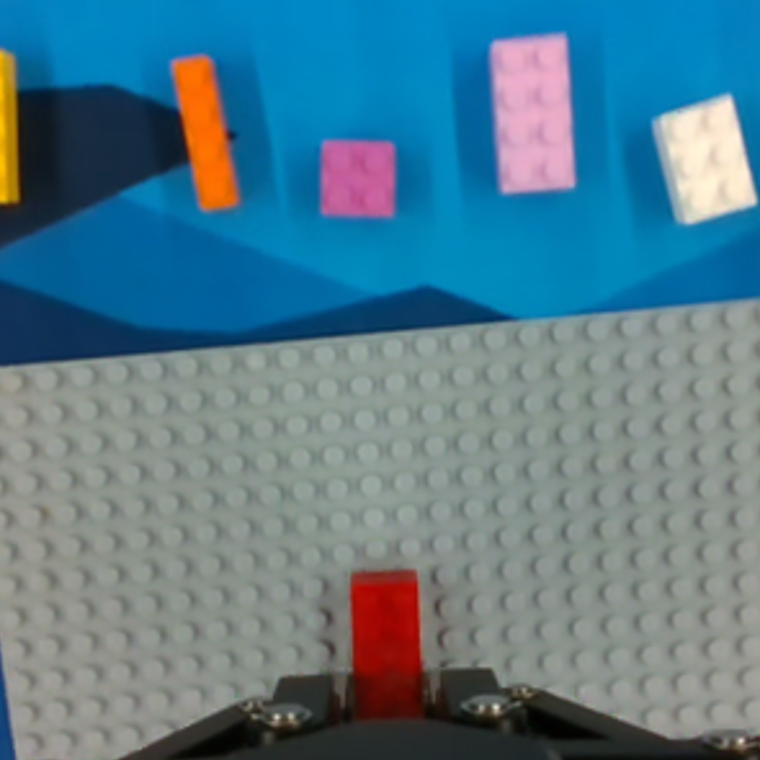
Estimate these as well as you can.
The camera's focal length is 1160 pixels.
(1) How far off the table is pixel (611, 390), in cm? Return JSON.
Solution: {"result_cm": 0.0}
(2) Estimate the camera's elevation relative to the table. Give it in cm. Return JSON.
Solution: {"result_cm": 27.0}
